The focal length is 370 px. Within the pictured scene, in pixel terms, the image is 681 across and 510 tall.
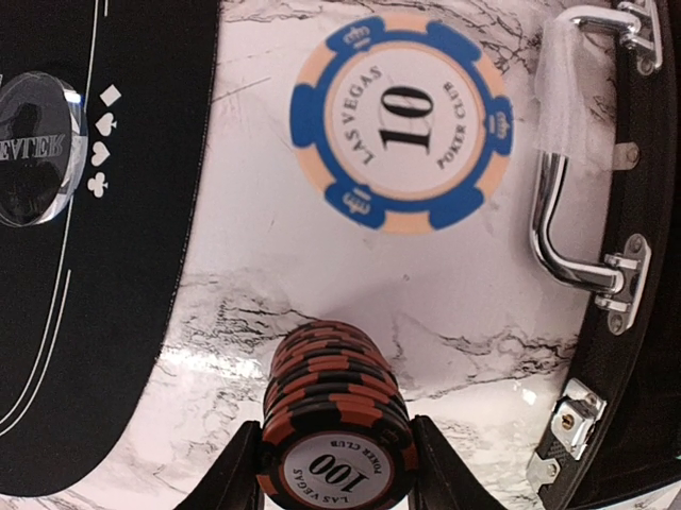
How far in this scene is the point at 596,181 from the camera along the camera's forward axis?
11.6 centimetres

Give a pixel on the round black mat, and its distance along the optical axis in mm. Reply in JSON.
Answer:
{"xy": [128, 265], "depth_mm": 116}

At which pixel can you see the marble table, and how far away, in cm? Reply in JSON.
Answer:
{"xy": [266, 265], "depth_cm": 11.9}

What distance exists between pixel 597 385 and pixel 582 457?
2.9cm

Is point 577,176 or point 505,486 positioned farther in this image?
point 505,486

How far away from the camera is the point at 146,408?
0.13 meters

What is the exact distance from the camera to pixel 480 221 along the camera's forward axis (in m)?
0.12

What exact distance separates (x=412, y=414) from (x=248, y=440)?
2.87 inches

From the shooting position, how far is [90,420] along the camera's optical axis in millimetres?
127

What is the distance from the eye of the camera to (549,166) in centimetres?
10.6

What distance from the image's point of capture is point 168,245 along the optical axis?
0.379ft

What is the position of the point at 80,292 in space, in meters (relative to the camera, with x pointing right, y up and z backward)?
(-0.096, -0.016, -0.117)

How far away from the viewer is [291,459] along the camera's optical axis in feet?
0.25

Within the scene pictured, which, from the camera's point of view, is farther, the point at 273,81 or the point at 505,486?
the point at 505,486

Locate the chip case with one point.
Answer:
(649, 159)

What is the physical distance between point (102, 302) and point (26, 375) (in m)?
0.07

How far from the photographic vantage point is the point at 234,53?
4.25 inches

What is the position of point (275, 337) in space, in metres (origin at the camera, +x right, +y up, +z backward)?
(-0.020, -0.029, -0.123)

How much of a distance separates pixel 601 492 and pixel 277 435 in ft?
0.47

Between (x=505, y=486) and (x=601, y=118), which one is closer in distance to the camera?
(x=601, y=118)
